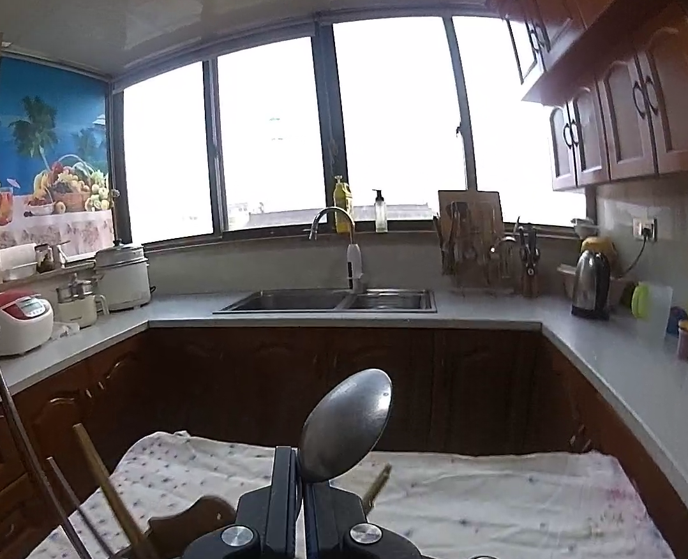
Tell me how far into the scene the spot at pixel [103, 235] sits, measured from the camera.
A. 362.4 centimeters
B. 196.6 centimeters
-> B
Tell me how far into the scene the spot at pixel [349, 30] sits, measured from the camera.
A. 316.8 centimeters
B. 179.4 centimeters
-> B
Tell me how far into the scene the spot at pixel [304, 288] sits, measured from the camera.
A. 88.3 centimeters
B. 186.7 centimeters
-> B
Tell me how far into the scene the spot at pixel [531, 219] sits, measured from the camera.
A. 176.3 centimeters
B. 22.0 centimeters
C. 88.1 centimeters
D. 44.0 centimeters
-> A
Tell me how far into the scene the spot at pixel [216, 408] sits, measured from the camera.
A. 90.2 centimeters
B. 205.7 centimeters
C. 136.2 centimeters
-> C
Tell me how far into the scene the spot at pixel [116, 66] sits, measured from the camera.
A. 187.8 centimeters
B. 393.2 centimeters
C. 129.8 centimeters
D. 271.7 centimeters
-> A
